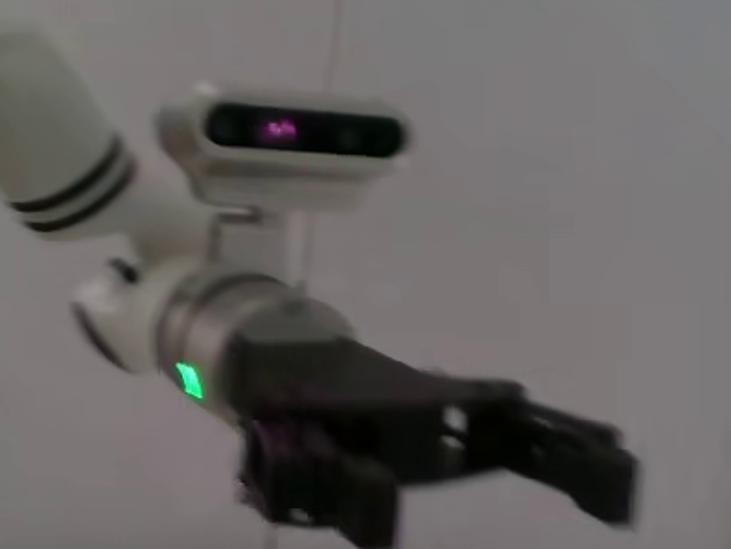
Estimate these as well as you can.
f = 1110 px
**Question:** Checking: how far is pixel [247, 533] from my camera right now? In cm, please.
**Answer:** 72.9 cm

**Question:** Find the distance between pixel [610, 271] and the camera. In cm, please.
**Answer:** 77.3 cm

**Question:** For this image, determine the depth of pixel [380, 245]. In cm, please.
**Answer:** 74.2 cm

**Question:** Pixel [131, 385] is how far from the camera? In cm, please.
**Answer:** 71.2 cm

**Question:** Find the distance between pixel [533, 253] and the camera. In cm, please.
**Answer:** 76.2 cm

